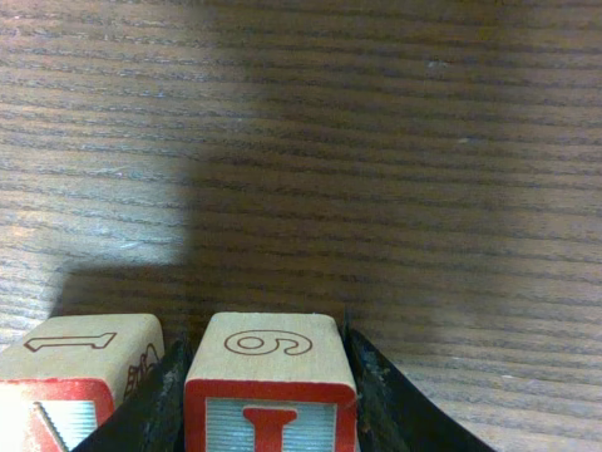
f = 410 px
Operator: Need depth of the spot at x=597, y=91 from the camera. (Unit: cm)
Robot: 9.4 centimetres
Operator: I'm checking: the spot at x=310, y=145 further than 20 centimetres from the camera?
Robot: No
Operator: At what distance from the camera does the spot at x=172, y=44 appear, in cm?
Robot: 8.7 centimetres
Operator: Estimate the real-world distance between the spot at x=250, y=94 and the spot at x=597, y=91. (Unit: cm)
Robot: 7.5 centimetres
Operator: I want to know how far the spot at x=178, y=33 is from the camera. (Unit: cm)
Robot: 8.7 centimetres
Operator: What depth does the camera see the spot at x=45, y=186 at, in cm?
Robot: 9.1 centimetres
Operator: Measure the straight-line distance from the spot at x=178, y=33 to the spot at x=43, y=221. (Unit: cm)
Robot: 5.5 centimetres
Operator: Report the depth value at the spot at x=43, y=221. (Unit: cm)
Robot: 9.2 centimetres
